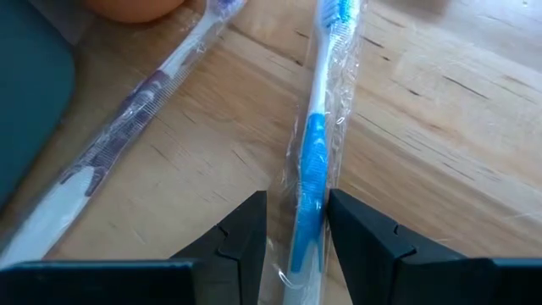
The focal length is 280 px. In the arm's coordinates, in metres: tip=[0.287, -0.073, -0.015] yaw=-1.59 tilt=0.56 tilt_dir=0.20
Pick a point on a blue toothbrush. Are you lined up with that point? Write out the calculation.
Blue toothbrush: pixel (315, 146)
Going straight down, the gripper lands at: (303, 199)
Offset right in the picture: about 0.006 m
Offset up in the picture: about 0.020 m
Picture right, in the arm's axes = (cos(yaw), sin(yaw)) = (cos(-1.59), sin(-1.59)) = (-0.019, -1.000)
Picture up, in the arm's axes = (-sin(yaw), cos(yaw)) = (1.000, -0.019)
Move = offset right * picture right + offset up * picture up = 0.006 * (-0.019, -1.000) + 0.020 * (1.000, -0.019) = (0.020, -0.006) m
New position = tip + move = (0.287, -0.073) + (0.020, -0.006) = (0.307, -0.079) m
Distance to move = sqrt(0.020^2 + (-0.006)^2) = 0.021 m
Lined up (within 0.02 m)? 0.021 >= 0.02, so no
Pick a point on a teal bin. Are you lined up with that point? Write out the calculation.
Teal bin: pixel (36, 59)
Going straight down, the gripper lands at: (303, 199)
Offset right in the picture: about -0.098 m
Offset up in the picture: about 0.051 m
Picture right, in the arm's axes = (cos(yaw), sin(yaw)) = (cos(-1.59), sin(-1.59)) = (-0.019, -1.000)
Picture up, in the arm's axes = (-sin(yaw), cos(yaw)) = (1.000, -0.019)
Move = offset right * picture right + offset up * picture up = -0.098 * (-0.019, -1.000) + 0.051 * (1.000, -0.019) = (0.053, 0.097) m
New position = tip + move = (0.287, -0.073) + (0.053, 0.097) = (0.340, 0.024) m
Distance to move = sqrt(0.053^2 + 0.097^2) = 0.111 m
Lined up (within 0.02 m)? 0.111 >= 0.02, so no
